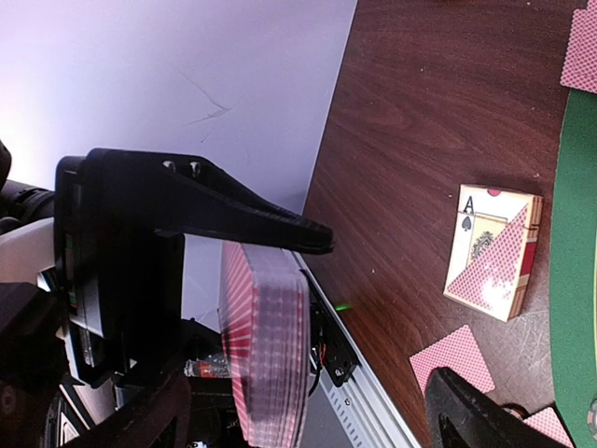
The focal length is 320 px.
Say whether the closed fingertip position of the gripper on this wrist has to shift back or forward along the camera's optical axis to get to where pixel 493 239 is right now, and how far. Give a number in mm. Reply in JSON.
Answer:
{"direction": "forward", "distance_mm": 106}

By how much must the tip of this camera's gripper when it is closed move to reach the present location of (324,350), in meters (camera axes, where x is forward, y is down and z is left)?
(0.342, 0.132, -0.029)

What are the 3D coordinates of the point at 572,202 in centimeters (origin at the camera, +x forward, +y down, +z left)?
(15.6, -1.3, -17.7)

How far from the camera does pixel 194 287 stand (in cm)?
59.3

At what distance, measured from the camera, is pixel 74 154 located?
41.2cm

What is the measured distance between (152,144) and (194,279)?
0.889 feet

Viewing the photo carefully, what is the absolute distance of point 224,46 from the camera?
0.402 m

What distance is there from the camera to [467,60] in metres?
0.229

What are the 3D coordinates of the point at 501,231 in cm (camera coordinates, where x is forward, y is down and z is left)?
(19.3, 0.6, -13.9)

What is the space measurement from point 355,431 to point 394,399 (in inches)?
4.17

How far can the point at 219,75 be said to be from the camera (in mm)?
424

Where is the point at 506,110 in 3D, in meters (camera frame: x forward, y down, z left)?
(0.201, -0.086, -0.158)

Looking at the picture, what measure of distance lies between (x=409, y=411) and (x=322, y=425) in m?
0.223

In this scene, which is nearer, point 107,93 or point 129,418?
point 129,418

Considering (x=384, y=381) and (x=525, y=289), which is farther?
(x=384, y=381)

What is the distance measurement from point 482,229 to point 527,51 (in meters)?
0.144

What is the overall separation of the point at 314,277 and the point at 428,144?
0.285 m

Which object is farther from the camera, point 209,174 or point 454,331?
point 454,331

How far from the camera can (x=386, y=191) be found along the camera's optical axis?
1.117 ft

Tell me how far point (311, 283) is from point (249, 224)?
1.363ft

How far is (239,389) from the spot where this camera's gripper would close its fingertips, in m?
0.023

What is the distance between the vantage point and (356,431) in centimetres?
36.3

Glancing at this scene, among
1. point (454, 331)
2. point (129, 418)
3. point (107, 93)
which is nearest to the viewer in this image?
point (129, 418)

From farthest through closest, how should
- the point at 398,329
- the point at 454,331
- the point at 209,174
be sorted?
the point at 398,329 → the point at 454,331 → the point at 209,174

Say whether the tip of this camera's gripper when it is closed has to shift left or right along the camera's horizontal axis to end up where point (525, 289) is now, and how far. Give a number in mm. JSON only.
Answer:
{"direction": "right", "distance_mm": 160}

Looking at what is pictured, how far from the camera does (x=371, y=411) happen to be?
345mm

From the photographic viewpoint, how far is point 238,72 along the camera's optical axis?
1.409 ft
